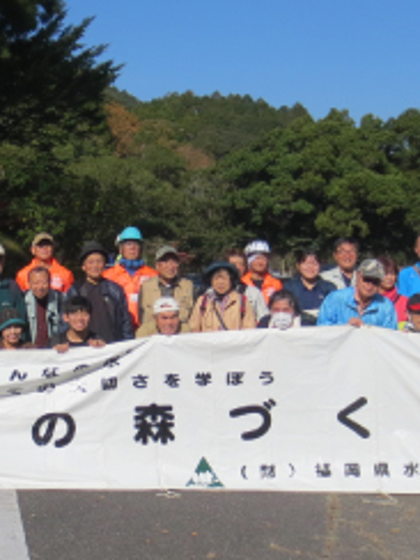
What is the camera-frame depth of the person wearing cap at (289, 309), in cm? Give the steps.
Edges: (257, 324), (313, 324)
True size across the line of sight: about 39.2 cm
Size in the image = 313 - 257 = 56 px
Focal length: about 1060 px
Distance = focal length * true size / size in the image = 1060 * 39.2 / 56 = 742.0 cm
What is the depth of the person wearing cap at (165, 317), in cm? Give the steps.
Edges: (137, 330), (187, 330)
True size across the line of sight: about 33.3 cm
Size in the image = 187 - 137 = 50 px
Distance = focal length * true size / size in the image = 1060 * 33.3 / 50 = 706.0 cm
